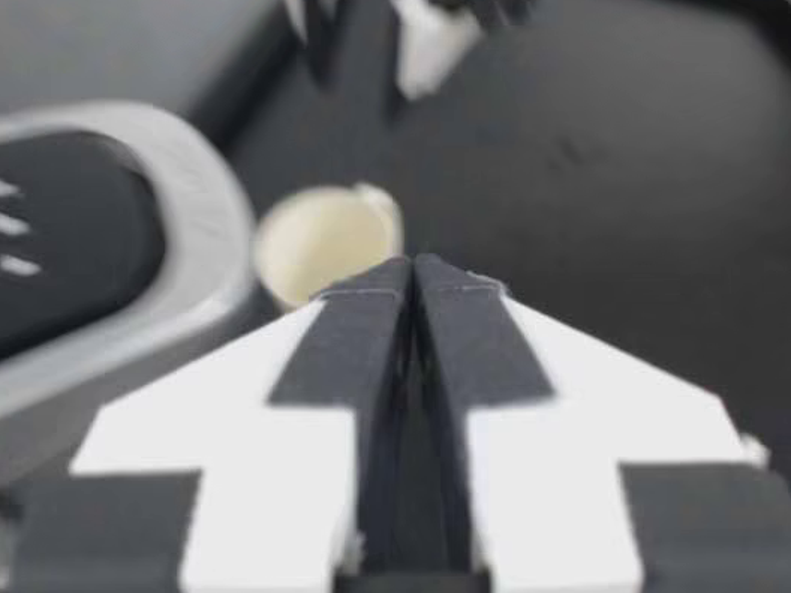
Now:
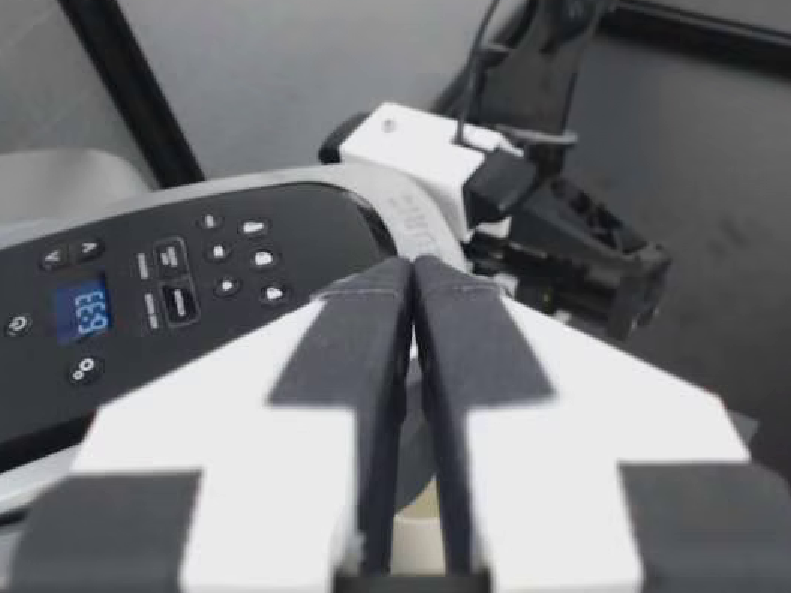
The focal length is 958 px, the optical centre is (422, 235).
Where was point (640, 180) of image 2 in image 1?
[482, 98]
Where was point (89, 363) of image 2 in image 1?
out of view
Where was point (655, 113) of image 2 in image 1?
[497, 26]
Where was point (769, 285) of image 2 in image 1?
[610, 203]
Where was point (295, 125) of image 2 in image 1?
[105, 51]
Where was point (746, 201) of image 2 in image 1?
[589, 117]
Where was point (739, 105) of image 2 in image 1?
[582, 16]
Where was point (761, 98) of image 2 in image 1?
[604, 7]
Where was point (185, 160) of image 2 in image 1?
out of view
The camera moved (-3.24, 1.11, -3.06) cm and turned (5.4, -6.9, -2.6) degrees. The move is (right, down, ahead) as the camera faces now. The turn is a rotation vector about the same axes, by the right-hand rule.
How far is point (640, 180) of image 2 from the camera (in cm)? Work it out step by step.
Same point in image 1: (482, 98)
Lens distortion: small
Without the rotation = (482, 98) rotated by (-5.4, 6.9, 2.6) degrees = (602, 193)
Disparity in x = 602 - 640 = -38 px
Pixels from centre = 602 - 422 = 180 px
Depth = (focal length × move right - pixels from centre × move ahead) / disparity = (958 × (-3.24) - 180 × (-3.06)) / (-38) = (-3103.92 - (-550.8)) / (-38) = -2553.12 / (-38) = 67.2 cm
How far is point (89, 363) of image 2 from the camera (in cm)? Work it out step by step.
Same point in image 1: out of view, so can't triangulate
Depth by eye ≈ 28.6 cm
